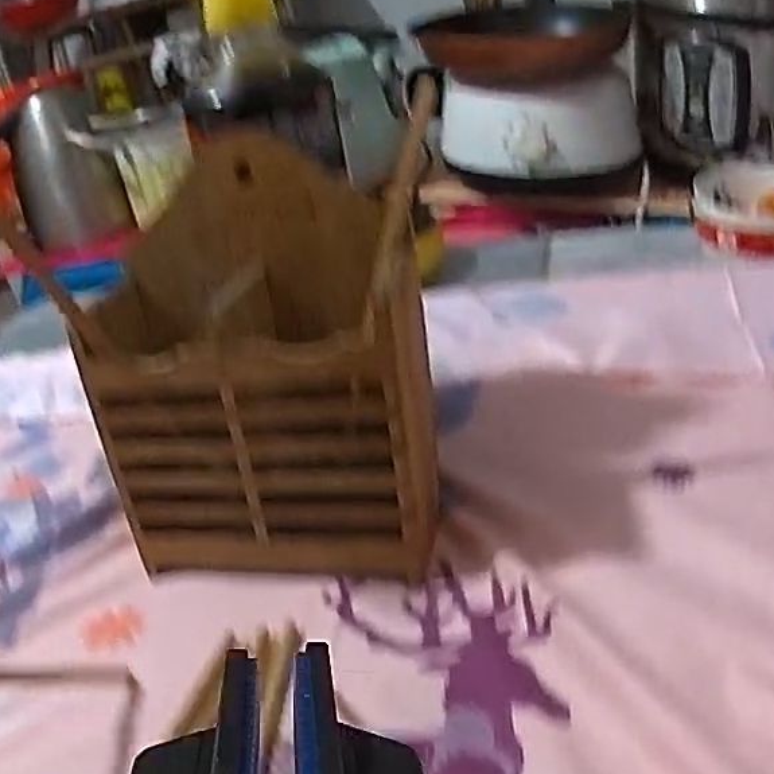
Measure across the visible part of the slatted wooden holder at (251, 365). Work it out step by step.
Physical size ~ 19.8 cm
Edge pixels: (209, 145), (217, 569)
Apparent size = sqrt((217 - 209)**2 + (569 - 145)**2) = 424 px
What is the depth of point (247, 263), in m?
0.378
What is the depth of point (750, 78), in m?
0.667
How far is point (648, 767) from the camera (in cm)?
24.5
